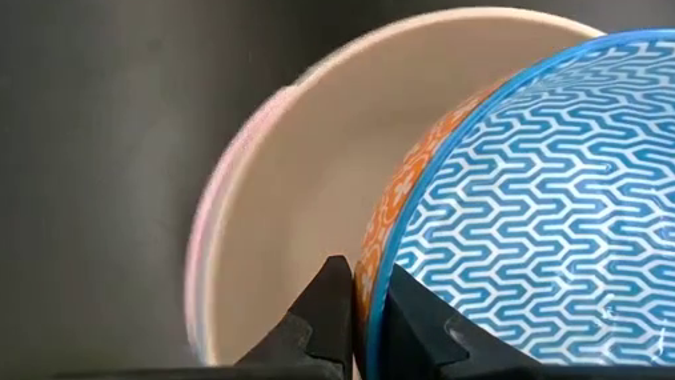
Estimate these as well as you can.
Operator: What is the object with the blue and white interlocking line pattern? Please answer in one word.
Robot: Bowl
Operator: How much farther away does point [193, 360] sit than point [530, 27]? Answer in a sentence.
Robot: The depth of point [193, 360] exceeds that of point [530, 27] by 0.077 metres.
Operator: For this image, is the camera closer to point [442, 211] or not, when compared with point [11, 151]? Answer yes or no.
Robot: yes
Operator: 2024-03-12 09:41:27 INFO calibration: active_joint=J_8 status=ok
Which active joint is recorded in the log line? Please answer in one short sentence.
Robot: The active joint recorded is J_8.
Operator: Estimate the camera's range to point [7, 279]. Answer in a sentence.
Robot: Relative to the camera, point [7, 279] sits at a depth of 0.207 metres.
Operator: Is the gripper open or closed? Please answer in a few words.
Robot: Closed, gripping a rim
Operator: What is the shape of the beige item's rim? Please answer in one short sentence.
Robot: The rim of the beige item is round.
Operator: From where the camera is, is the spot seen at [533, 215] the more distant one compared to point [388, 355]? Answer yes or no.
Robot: yes
